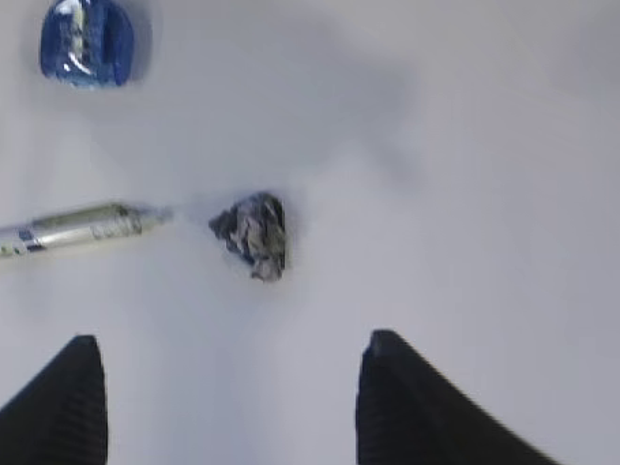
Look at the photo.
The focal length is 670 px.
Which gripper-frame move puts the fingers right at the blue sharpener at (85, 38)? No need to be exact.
5 centimeters to the left; 2 centimeters up; 18 centimeters forward.
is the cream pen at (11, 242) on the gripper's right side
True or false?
False.
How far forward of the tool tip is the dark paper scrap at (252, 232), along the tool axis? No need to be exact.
Approx. 14 centimeters.
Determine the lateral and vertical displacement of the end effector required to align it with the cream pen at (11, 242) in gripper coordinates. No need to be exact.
It's 9 centimeters to the left and 6 centimeters down in the gripper's frame.
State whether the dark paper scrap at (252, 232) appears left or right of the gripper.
Right.
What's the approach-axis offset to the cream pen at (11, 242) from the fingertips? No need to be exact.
Approx. 16 centimeters.
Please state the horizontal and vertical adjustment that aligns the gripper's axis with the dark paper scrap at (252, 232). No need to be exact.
1 centimeter to the right; 4 centimeters down.
